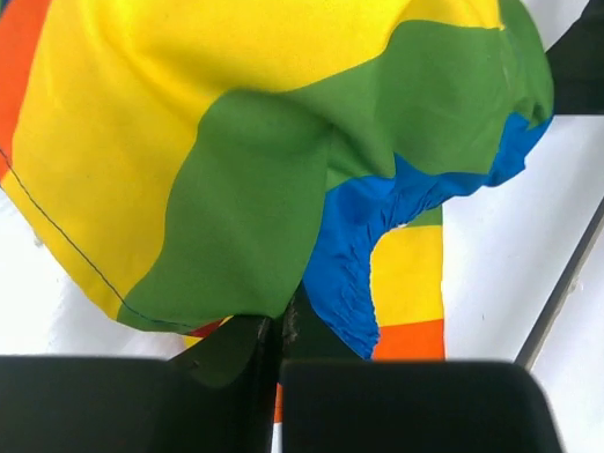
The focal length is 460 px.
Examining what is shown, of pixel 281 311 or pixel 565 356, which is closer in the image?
pixel 281 311

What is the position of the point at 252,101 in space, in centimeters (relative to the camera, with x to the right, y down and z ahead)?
(-1.3, -3.2, 11.8)

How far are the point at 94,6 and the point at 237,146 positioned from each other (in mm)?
50

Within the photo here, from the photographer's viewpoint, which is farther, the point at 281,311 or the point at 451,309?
the point at 451,309

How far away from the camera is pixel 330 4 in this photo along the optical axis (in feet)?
0.38

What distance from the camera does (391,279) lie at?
1.018ft

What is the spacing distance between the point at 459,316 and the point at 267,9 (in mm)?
306

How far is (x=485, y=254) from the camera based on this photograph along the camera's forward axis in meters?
0.37

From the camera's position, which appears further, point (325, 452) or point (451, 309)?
point (451, 309)

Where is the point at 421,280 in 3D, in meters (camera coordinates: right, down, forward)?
(0.086, 0.039, 0.326)

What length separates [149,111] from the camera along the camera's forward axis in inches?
4.56

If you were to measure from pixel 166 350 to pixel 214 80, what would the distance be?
0.19m

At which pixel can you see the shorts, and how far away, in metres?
[221, 121], 0.117 metres

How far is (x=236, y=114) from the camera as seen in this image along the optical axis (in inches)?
4.61

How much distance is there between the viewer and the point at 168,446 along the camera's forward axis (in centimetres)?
3.5

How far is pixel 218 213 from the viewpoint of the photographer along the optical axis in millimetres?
118

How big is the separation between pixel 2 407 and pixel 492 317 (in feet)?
1.28

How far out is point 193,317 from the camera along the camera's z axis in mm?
125
